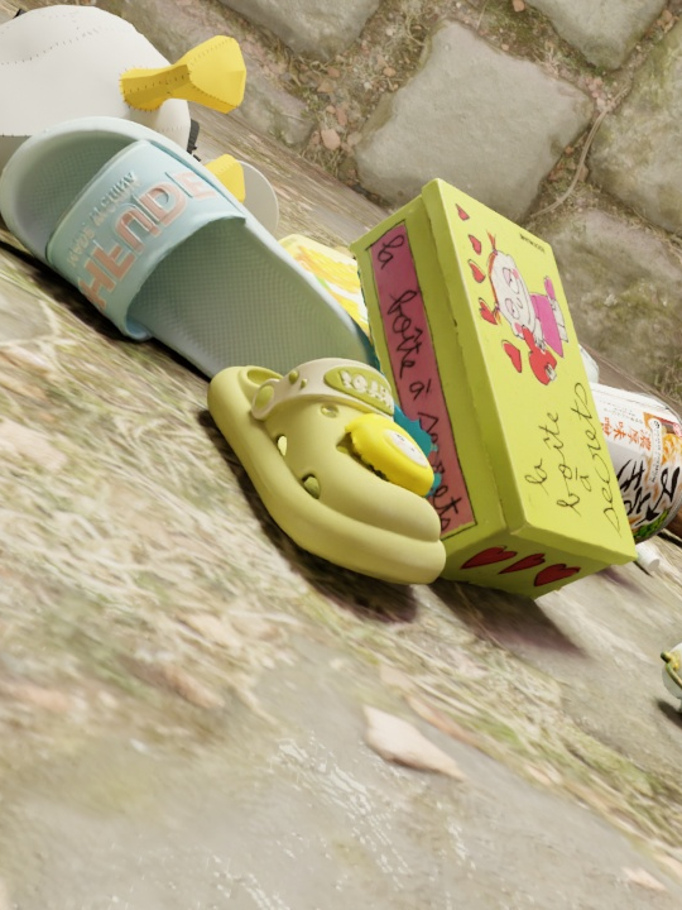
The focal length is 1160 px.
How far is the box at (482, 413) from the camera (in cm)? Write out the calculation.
Edges: (432, 183), (546, 594)
Actual size ≈ 24.7 cm
Size in pixels = √((546 - 432)² + (594 - 183)²) = 427 px
Distance = focal length × actual size / size in pixels = 1160 × 24.7 / 427 = 67.1 cm
